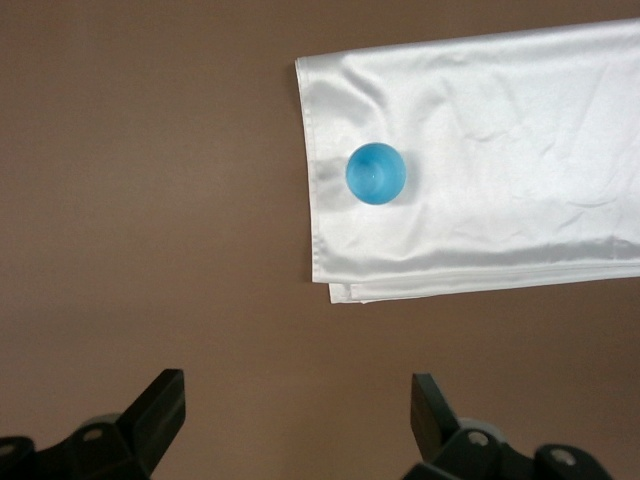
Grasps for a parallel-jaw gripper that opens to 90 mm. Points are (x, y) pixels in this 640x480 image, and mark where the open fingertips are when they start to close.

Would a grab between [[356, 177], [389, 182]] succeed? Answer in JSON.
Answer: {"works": false, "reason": "too_narrow"}

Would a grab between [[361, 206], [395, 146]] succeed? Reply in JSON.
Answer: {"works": true}

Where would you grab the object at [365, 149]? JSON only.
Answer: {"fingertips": [[361, 142], [385, 207]]}

